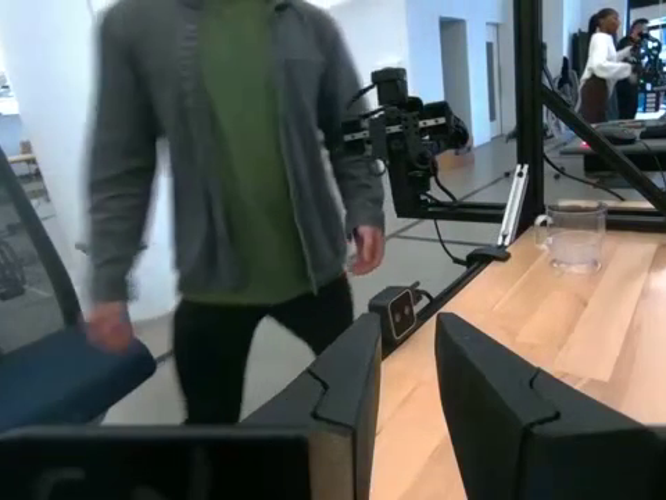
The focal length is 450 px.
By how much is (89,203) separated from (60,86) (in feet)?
6.196

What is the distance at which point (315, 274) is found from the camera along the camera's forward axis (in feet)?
2.248

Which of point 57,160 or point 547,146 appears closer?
point 547,146

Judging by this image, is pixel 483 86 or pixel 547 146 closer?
pixel 547 146

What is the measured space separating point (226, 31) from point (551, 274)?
52.6 cm

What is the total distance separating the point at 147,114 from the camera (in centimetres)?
62.5

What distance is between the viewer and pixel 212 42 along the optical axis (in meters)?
0.587

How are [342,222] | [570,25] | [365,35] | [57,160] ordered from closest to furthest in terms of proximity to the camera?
[342,222] → [57,160] → [570,25] → [365,35]

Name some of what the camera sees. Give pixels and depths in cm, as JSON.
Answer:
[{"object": "person", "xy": [231, 181], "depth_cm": 62.2}]

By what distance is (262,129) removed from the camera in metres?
0.612

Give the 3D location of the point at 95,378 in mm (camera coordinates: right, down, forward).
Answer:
(-499, 271, 985)

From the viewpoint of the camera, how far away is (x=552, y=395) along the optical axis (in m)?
0.064

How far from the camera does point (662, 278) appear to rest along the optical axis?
506 millimetres

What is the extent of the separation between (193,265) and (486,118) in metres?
5.036

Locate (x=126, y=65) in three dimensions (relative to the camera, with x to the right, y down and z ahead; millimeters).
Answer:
(-263, -236, 599)

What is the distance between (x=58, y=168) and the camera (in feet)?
7.320

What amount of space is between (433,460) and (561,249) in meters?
0.422

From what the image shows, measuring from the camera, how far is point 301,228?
25.85 inches
